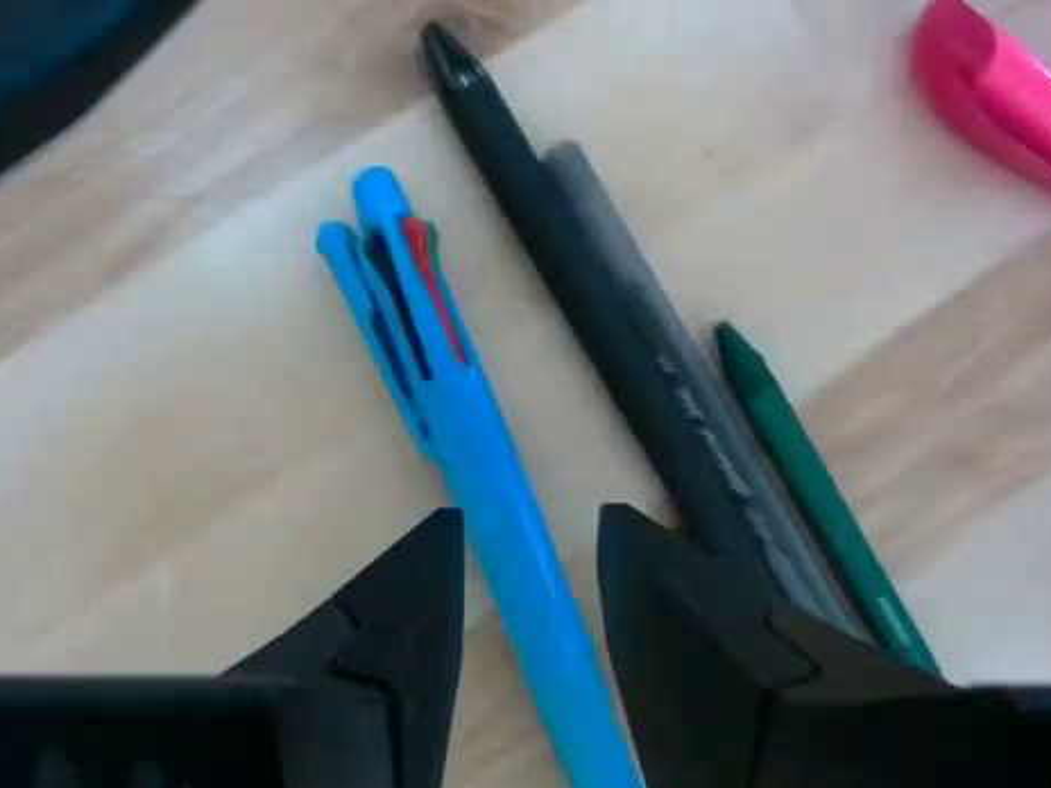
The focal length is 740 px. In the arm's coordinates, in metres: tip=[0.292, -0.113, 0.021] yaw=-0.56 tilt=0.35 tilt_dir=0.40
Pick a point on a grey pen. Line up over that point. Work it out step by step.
Grey pen: pixel (655, 293)
Where the gripper would land: (502, 514)
Gap right in the image ~ 0.031 m
Gap up in the image ~ 0.039 m
Image right, in the arm's axes = (cos(yaw), sin(yaw)) = (cos(-0.56), sin(-0.56)) = (0.847, -0.531)
Image up, in the arm's axes = (-sin(yaw), cos(yaw)) = (0.531, 0.847)
Move = gap right * image right + gap up * image up = 0.031 * (0.847, -0.531) + 0.039 * (0.531, 0.847) = (0.047, 0.017) m
Target = tip + move = (0.292, -0.113) + (0.047, 0.017) = (0.339, -0.096) m
Length of the move = sqrt(0.047**2 + 0.017**2) = 0.050 m
Lined up before moving (within 0.02 m)? 0.050 >= 0.02, so no
